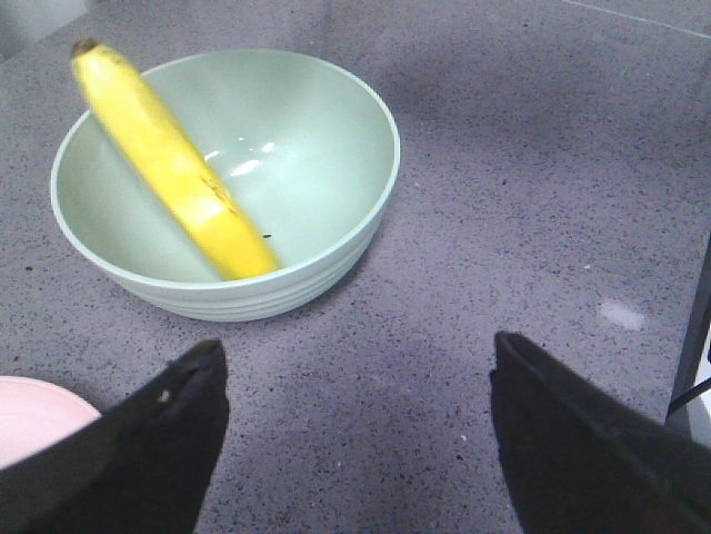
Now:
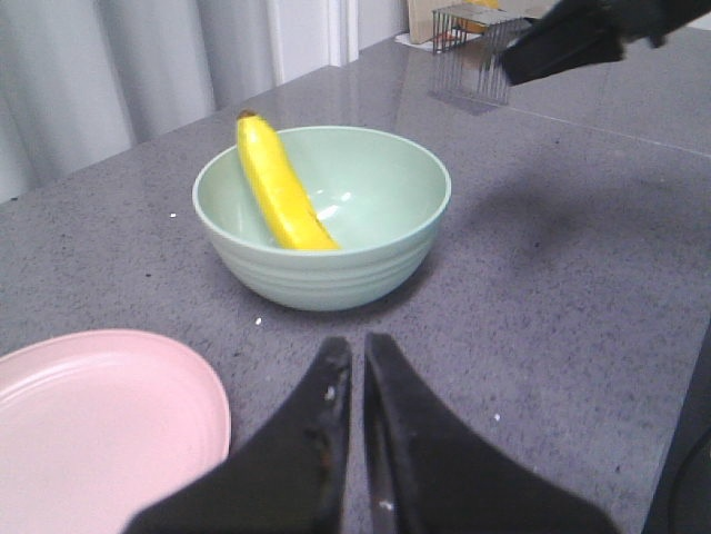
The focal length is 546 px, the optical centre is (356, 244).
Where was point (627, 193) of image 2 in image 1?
[607, 96]
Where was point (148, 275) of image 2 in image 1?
[29, 268]
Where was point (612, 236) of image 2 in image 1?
[591, 162]
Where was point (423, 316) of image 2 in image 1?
[374, 298]
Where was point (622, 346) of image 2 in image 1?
[602, 319]
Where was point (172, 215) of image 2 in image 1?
hidden
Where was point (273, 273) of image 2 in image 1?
[174, 302]
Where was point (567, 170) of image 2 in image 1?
[538, 67]
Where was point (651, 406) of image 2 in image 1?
[635, 400]
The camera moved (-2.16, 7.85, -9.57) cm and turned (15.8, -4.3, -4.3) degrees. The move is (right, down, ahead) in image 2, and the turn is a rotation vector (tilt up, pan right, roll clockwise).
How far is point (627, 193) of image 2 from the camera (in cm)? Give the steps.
Same point in image 1: (607, 96)
Lens distortion: small
With the camera's turn undone = (607, 96) rotated by (-15.8, 4.3, 4.3) degrees = (655, 268)
Disparity in y = 268 - 193 = 75 px
Pixels from centre = 268 - 244 = 24 px
Depth = (focal length × move down - pixels from centre × move ahead) / disparity = (546 × 7.85 - 24 × (-9.57)) / 75 = (4286.1 - (-229.68)) / 75 = 4515.78 / 75 = 60.2 cm
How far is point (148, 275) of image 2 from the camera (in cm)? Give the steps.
Same point in image 1: (29, 268)
Lens distortion: small
With the camera's turn undone = (29, 268) rotated by (-15.8, 4.3, 4.3) degrees = (63, 396)
Disparity in y = 396 - 275 = 121 px
Pixels from centre = 396 - 244 = 152 px
Depth = (focal length × move down - pixels from centre × move ahead) / disparity = (546 × 7.85 - 152 × (-9.57)) / 121 = (4286.1 - (-1454.64)) / 121 = 5740.74 / 121 = 47.4 cm
